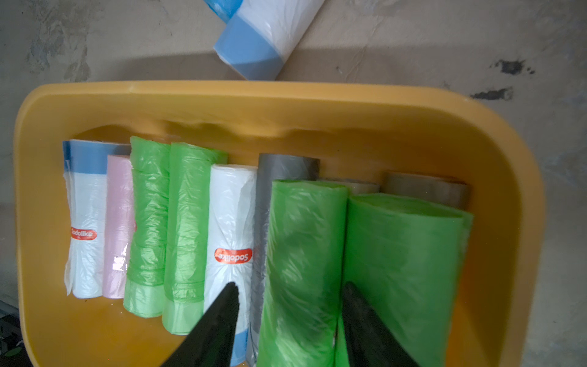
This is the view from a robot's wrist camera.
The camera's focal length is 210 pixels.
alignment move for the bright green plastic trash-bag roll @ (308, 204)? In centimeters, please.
Right 0.8cm and up 3.6cm
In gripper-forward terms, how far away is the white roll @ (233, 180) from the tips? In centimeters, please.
7.1cm
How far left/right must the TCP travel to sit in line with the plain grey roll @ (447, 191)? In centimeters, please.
Right 8.3cm
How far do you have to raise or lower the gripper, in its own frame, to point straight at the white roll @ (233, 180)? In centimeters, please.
Up 2.3cm
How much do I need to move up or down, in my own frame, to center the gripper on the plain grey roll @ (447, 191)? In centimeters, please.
Up 3.5cm
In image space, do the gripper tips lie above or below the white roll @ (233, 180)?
Below
